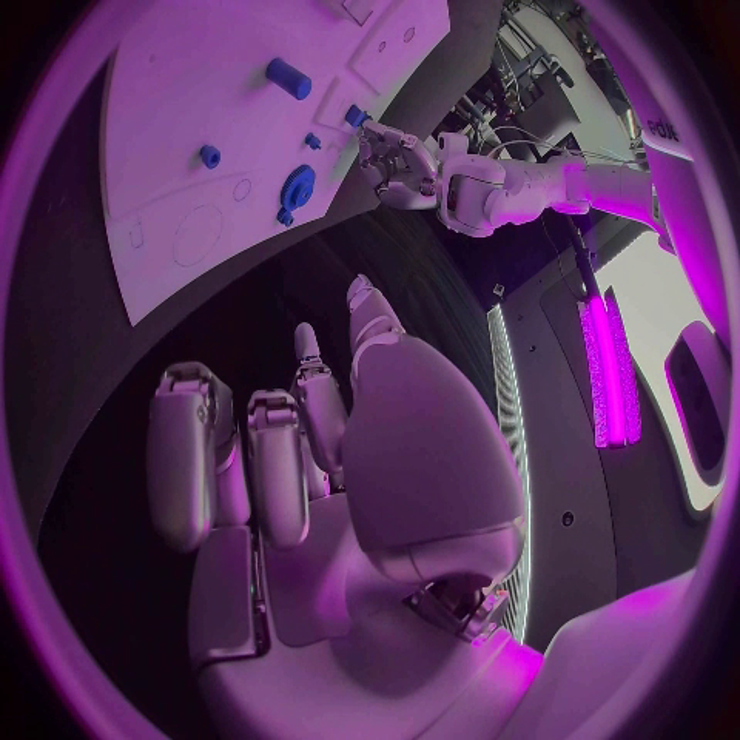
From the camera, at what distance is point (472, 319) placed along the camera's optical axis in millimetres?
2368

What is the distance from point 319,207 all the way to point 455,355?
4.970ft

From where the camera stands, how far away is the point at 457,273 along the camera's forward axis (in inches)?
103.37

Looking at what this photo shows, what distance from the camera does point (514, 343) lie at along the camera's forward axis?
7.906 ft

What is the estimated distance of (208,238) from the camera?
174 mm

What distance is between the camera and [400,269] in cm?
139.6

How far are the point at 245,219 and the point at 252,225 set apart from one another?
20 millimetres

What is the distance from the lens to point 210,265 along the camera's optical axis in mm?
206

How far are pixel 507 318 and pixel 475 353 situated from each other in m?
1.31

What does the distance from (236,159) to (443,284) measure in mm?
2154

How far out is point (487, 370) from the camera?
216.8 cm

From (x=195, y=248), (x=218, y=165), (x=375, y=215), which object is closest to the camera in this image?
(x=218, y=165)

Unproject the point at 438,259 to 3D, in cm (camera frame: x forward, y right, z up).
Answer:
(220.9, 86.5, 102.9)

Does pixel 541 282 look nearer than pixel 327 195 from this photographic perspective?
No

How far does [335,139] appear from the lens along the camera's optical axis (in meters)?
0.23

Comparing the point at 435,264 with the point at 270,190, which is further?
the point at 435,264

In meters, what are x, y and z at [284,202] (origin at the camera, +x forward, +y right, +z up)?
(0.236, -0.109, 0.182)

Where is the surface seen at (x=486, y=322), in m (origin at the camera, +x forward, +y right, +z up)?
(2.924, 1.927, 0.592)

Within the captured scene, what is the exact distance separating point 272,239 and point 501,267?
3.49 meters

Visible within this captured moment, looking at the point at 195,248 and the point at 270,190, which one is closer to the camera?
the point at 195,248

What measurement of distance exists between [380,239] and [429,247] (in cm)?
106.5

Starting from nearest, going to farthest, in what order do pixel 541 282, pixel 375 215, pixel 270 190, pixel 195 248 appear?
pixel 195 248
pixel 270 190
pixel 375 215
pixel 541 282

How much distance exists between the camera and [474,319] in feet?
7.93
